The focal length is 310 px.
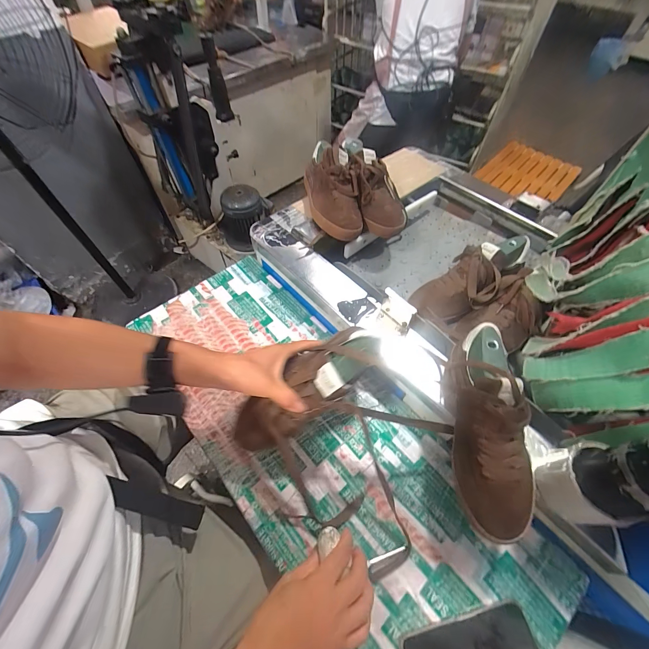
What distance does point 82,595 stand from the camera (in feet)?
1.081

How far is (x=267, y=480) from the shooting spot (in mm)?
491

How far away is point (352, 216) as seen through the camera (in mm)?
632

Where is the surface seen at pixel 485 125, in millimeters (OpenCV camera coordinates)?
(794, -981, 1514)

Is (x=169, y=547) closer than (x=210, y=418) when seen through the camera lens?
Yes

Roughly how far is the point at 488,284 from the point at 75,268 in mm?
1702

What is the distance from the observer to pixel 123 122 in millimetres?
1234

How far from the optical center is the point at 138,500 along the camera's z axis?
15.66 inches

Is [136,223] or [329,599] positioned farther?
[136,223]

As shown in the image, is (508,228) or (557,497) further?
(508,228)

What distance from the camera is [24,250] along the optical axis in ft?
4.125

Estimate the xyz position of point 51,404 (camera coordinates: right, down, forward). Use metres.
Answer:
(-0.458, 0.134, 0.515)

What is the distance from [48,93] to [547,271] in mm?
1346

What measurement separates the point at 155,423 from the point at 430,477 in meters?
0.489

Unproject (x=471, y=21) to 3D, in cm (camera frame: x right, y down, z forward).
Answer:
(54.1, -111.5, 112.6)

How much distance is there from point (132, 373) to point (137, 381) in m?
0.013

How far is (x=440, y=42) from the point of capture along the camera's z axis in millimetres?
1065

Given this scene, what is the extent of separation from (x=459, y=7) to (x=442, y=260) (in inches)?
40.89

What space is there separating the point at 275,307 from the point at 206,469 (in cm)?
79.1

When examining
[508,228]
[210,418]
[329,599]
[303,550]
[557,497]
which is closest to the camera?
[329,599]

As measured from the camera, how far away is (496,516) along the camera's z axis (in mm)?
364

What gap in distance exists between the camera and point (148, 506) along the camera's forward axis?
1.312 ft

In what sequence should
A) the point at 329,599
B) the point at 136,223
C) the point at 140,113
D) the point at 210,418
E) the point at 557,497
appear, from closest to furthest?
the point at 329,599 → the point at 557,497 → the point at 210,418 → the point at 140,113 → the point at 136,223
